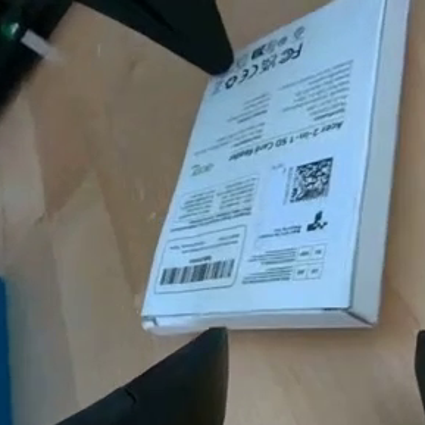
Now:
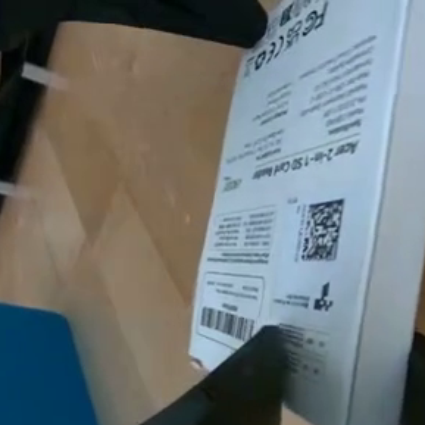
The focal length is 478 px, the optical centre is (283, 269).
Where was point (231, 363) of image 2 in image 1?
on the gripper
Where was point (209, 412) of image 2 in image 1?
on the gripper
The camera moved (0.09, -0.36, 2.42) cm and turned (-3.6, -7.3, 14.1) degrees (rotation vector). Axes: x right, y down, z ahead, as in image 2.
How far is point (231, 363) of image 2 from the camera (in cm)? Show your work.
In image 1: it moves with the camera, so can't triangulate
Depth by eye: about 8.4 cm
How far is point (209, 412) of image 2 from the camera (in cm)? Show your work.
In image 1: it moves with the camera, so can't triangulate
Depth by eye: about 6.7 cm
